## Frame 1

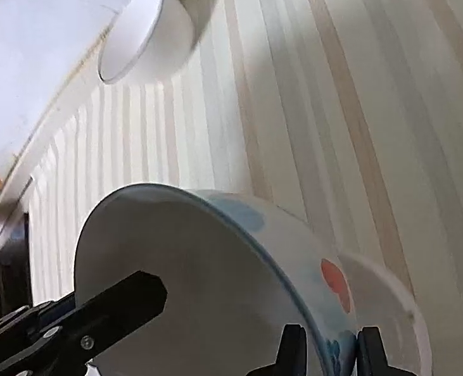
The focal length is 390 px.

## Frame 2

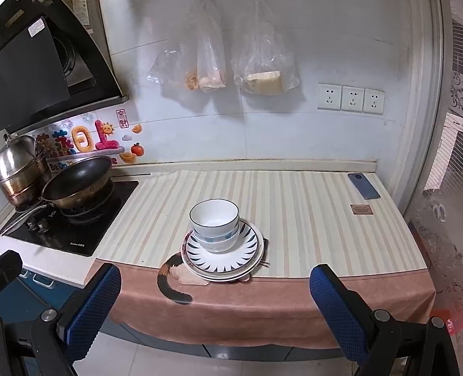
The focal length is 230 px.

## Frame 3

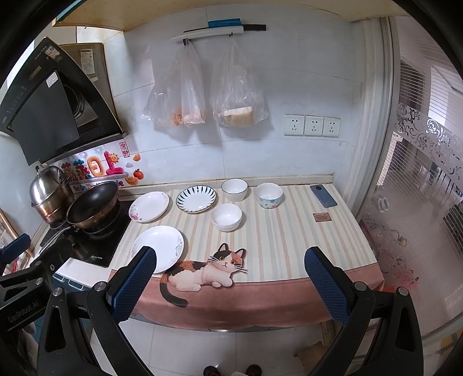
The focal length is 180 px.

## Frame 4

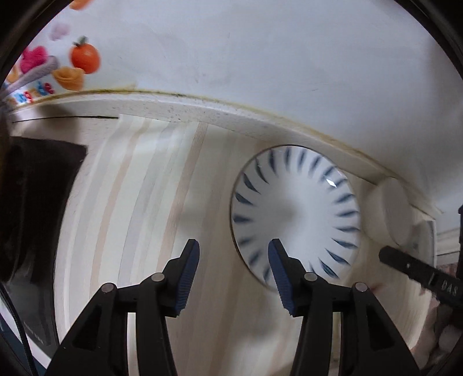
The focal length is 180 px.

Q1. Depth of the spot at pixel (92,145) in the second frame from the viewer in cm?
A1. The depth of the spot at pixel (92,145) in the second frame is 91.0 centimeters.

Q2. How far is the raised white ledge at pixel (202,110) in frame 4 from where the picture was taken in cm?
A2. The distance between the camera and the raised white ledge at pixel (202,110) in frame 4 comes out to 21.7 centimeters.

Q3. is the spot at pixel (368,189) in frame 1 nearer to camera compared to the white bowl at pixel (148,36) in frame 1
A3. Yes

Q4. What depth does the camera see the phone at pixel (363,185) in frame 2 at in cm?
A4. The phone at pixel (363,185) in frame 2 is at a depth of 76.5 centimeters.

